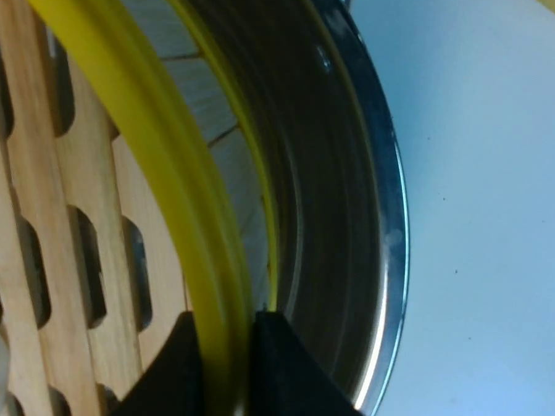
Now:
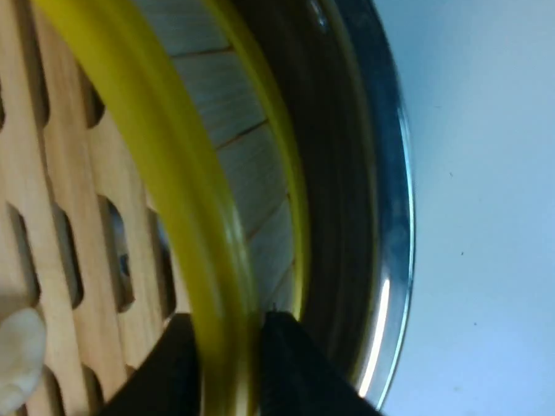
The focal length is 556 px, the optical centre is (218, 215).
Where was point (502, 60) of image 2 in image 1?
[484, 101]
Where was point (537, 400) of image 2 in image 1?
[526, 409]
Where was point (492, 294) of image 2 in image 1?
[482, 308]
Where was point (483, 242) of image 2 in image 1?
[472, 260]
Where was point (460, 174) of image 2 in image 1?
[450, 199]
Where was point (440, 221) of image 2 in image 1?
[434, 240]
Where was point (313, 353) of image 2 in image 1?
on the gripper
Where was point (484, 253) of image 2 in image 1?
[474, 270]
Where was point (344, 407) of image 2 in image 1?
on the gripper
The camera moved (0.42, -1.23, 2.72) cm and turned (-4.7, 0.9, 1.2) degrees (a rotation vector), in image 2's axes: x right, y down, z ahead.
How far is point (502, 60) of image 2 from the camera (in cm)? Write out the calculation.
In image 1: (484, 101)
Lens distortion: small
Corrected for the turn = (484, 101) rotated by (4.7, -0.9, -1.2) degrees = (476, 48)
Disparity in x = 476 - 502 = -26 px
Pixels from centre = 476 - 218 = 258 px
Depth = (focal length * move right - pixels from centre * move ahead) / disparity = (556 * 0.42 - 258 * 2.72) / (-26) = (233.52 - 701.76) / (-26) = -468.24 / (-26) = 18.0 cm
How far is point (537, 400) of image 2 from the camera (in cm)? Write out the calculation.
In image 1: (526, 409)
Lens distortion: small
Corrected for the turn = (526, 409) rotated by (4.7, -0.9, -1.2) degrees = (511, 352)
Disparity in y = 352 - 400 = -48 px
Pixels from centre = 352 - 215 = 137 px
Depth = (focal length * move down - pixels from centre * move ahead) / disparity = (556 * (-1.23) - 137 * 2.72) / (-48) = (-683.88 - 372.64) / (-48) = -1056.52 / (-48) = 22.0 cm
